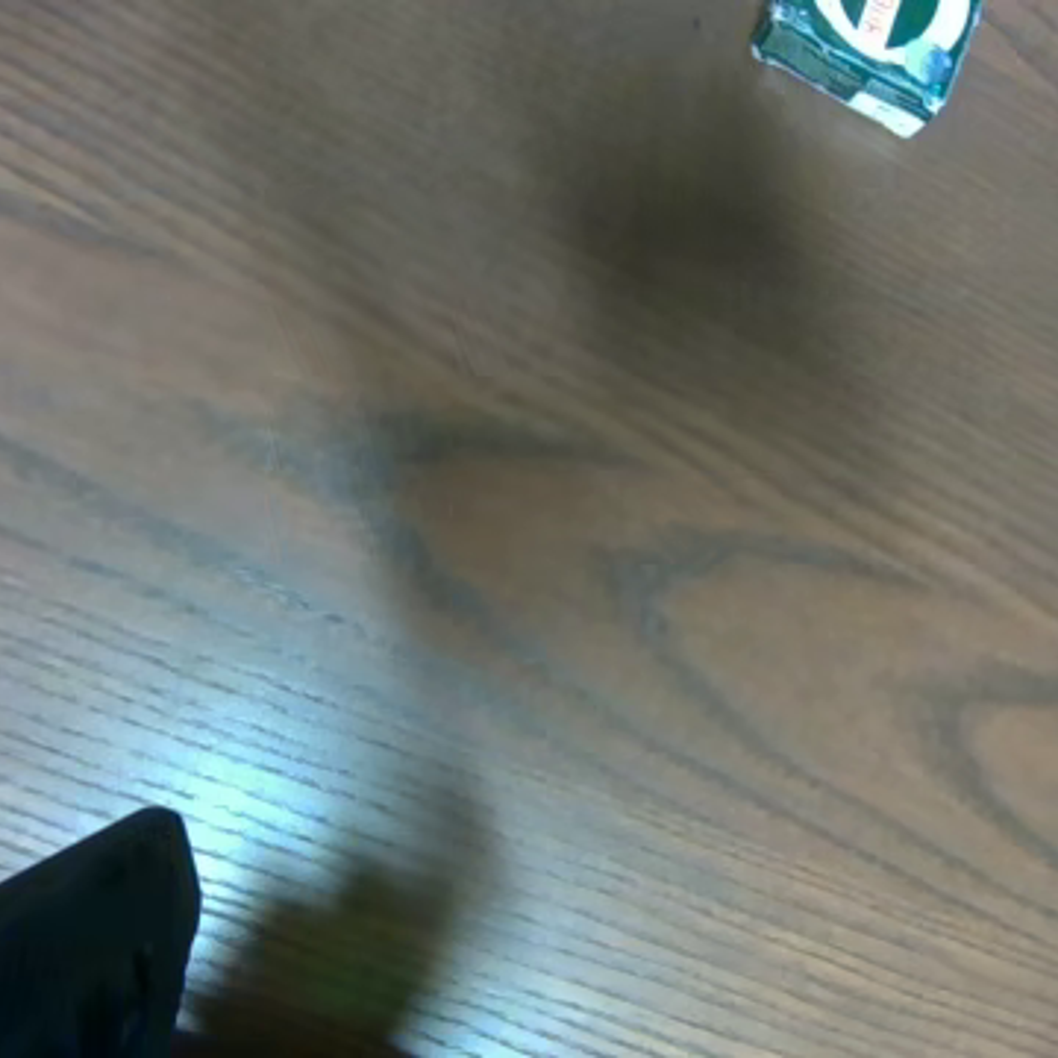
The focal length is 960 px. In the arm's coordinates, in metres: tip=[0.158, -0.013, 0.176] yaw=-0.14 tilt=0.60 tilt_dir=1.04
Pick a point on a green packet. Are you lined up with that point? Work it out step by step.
Green packet: at (871, 48)
Where the gripper would land if lowered straight down: (482, 705)
Offset right in the picture ≈ 0.110 m
Offset up in the picture ≈ 0.199 m
Picture right, in the arm's axes = (cos(yaw), sin(yaw)) = (cos(-0.14), sin(-0.14)) = (0.990, -0.140)
Picture up, in the arm's axes = (-sin(yaw), cos(yaw)) = (0.140, 0.990)
Move = offset right × picture right + offset up × picture up = 0.110 × (0.990, -0.140) + 0.199 × (0.140, 0.990) = (0.137, 0.182) m
Target = tip + move = (0.158, -0.013) + (0.137, 0.182) = (0.295, 0.169) m
Length of the move = √(0.137² + 0.182²) = 0.228 m
Lined up (within 0.02 m)? 0.228 ≥ 0.02, so no
